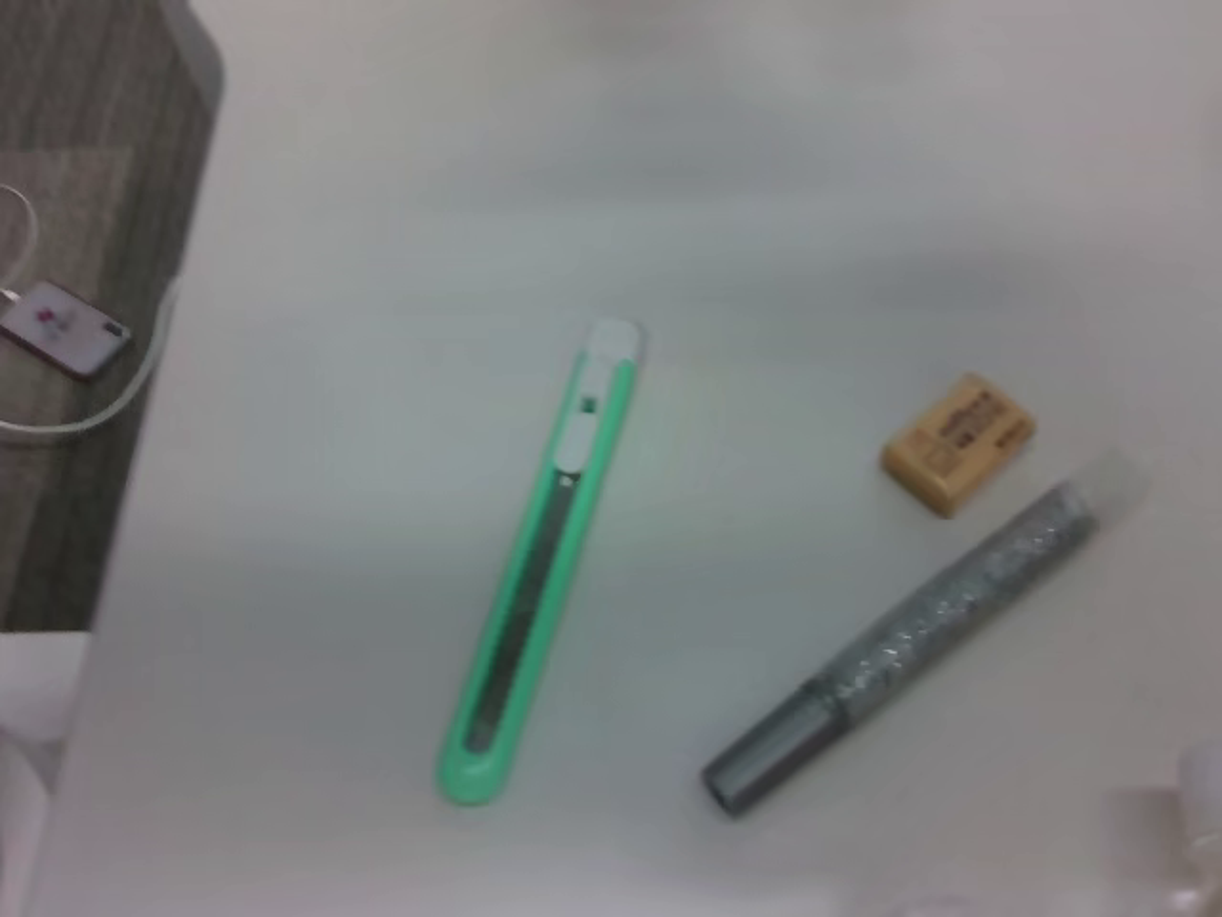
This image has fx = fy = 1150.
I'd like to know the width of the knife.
0.016 m
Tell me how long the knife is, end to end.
0.131 m
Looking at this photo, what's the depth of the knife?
0.279 m
